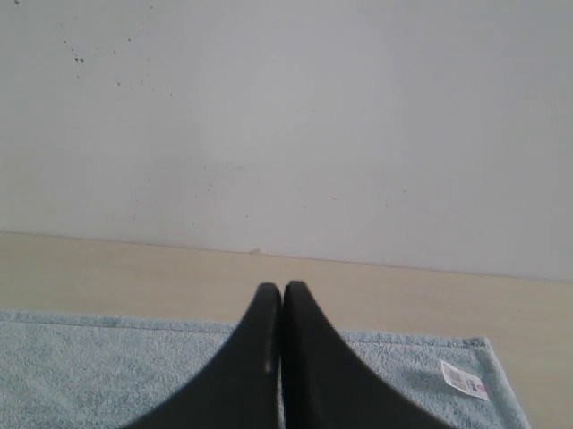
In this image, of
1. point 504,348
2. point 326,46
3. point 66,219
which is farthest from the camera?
point 66,219

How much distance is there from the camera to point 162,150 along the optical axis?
2.332 feet

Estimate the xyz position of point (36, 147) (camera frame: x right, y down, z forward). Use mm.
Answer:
(-418, -79, 749)

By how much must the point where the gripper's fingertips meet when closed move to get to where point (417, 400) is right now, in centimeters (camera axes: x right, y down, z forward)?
(12.2, 15.8, 28.8)

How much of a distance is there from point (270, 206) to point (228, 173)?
8.4 cm

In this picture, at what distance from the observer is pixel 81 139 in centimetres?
73.1

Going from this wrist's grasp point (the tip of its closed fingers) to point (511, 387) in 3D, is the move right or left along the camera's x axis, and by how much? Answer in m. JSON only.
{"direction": "right", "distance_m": 0.218}

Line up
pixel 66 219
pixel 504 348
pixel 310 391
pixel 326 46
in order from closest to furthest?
pixel 310 391 < pixel 504 348 < pixel 326 46 < pixel 66 219

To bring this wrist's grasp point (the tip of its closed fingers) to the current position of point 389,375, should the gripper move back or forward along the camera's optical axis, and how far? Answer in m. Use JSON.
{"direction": "forward", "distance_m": 0.323}

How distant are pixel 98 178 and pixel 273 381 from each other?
751mm

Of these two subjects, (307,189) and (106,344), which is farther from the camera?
(307,189)

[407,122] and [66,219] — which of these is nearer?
[407,122]

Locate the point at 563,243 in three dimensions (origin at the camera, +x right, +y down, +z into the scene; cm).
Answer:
(39.0, 6.9, 62.4)

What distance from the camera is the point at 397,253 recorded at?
2.246 feet

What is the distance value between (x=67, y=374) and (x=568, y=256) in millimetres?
653

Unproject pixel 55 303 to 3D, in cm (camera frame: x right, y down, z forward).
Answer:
(-30.8, 14.7, 59.9)

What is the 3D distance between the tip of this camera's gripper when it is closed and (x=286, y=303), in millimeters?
18

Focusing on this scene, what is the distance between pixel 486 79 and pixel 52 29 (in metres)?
0.62

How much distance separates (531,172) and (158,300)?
0.53 m

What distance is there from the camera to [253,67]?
2.082ft

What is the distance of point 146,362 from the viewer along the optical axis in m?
0.48

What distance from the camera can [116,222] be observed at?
0.78 meters

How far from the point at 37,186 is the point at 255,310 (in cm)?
80.5

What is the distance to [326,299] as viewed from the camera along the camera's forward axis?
1.938 ft

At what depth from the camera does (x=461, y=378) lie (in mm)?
437

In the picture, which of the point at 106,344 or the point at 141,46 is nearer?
the point at 106,344

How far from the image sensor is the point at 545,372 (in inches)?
17.58
